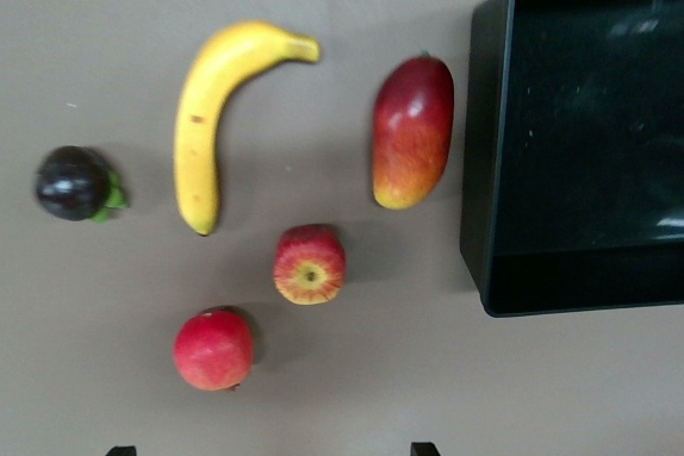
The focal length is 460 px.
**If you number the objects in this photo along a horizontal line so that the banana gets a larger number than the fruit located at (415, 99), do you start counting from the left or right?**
Right.

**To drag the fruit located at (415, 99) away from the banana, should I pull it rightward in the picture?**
Yes.

